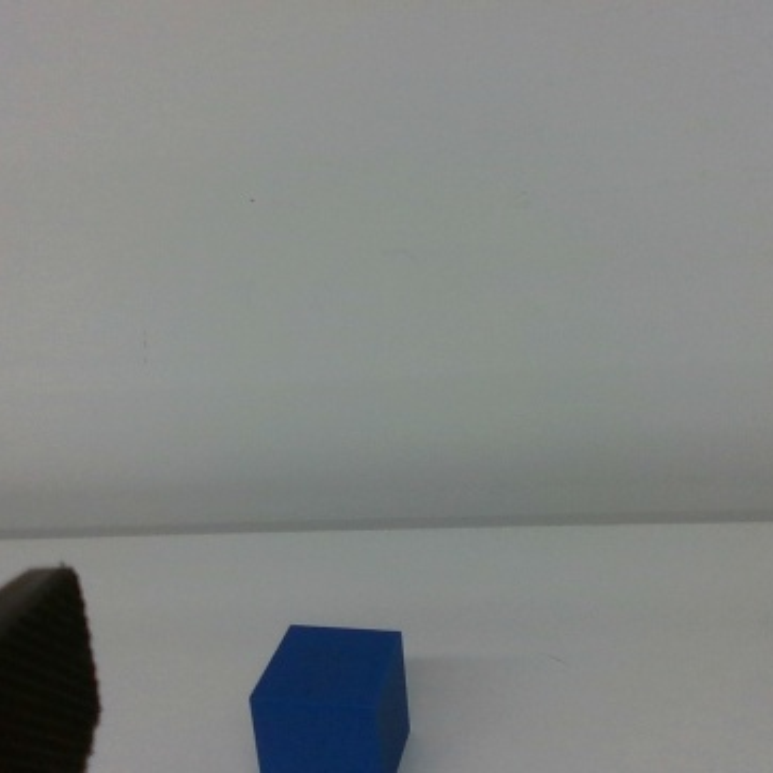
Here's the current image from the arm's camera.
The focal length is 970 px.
fingers-to-blue cube vertical offset, tool frame: 0.169 metres down
camera-to-blue cube distance: 0.378 metres
